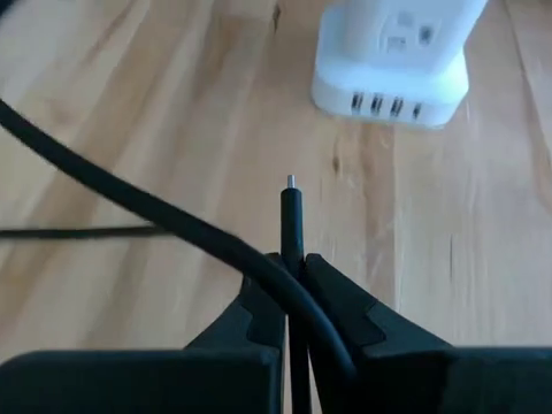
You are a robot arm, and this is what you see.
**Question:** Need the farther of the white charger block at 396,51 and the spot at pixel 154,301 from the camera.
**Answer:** the white charger block at 396,51

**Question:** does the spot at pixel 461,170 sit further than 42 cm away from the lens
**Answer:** no

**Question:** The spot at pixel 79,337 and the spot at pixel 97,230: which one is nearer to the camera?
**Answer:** the spot at pixel 79,337

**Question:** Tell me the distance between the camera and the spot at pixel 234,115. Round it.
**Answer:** 22 cm

